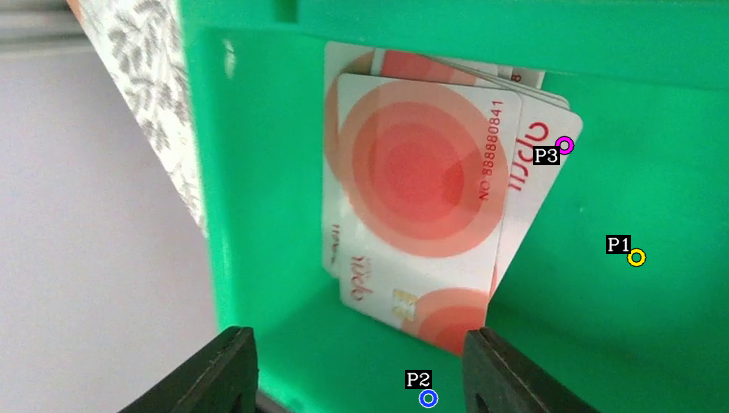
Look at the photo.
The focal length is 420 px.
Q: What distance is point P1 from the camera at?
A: 131 mm
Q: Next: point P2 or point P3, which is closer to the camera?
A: Point P3
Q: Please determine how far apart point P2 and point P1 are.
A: 78 mm
